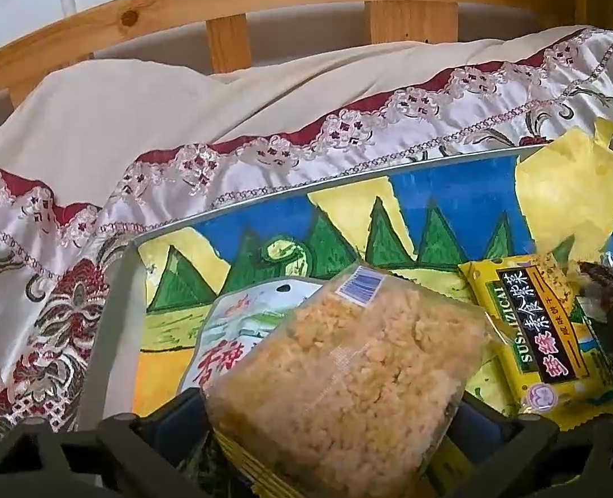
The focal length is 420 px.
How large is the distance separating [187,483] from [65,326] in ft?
0.71

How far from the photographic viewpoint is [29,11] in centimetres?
40.1

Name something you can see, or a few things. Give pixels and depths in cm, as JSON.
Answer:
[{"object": "yellow seaweed pack", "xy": [543, 336], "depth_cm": 16.5}, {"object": "white-and-green pack", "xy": [243, 319], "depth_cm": 20.3}, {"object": "grey tray", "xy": [113, 308], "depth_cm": 21.7}]

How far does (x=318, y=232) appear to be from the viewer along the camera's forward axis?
26.6cm

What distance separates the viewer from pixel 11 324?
25.0cm

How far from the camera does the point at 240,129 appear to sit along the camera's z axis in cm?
37.7

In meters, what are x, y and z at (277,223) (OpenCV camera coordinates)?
(-0.019, -0.017, 0.270)

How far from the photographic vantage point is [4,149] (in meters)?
0.33

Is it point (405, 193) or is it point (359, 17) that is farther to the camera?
point (359, 17)

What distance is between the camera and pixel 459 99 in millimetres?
365

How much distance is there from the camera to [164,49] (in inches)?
16.94

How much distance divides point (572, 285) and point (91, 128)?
0.42m

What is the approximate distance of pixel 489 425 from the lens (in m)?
0.10

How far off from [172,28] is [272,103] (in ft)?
0.55

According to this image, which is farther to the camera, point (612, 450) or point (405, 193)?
point (405, 193)

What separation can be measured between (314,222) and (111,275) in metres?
0.14

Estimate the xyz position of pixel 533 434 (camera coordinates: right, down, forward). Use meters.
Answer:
(0.050, 0.040, 0.076)
